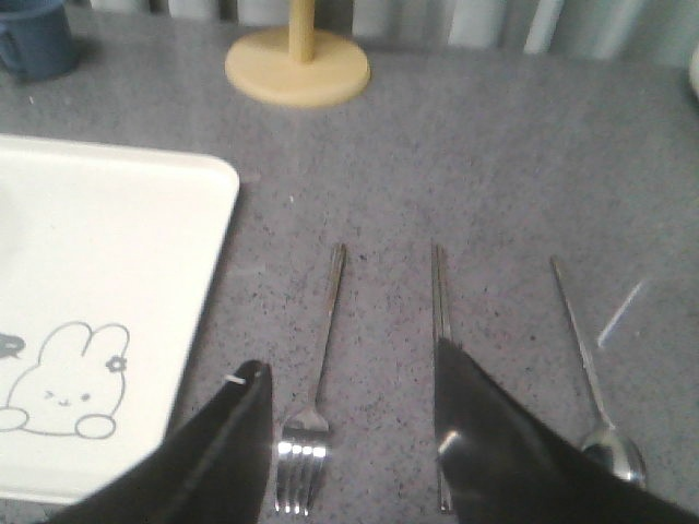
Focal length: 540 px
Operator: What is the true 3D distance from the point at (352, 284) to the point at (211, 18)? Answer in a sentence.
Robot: I'd say 413 millimetres.
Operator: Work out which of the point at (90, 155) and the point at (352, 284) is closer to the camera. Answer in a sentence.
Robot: I'd say the point at (352, 284).
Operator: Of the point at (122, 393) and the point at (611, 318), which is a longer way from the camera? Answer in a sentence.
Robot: The point at (611, 318) is further.
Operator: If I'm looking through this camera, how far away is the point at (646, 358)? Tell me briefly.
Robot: About 349 millimetres from the camera.
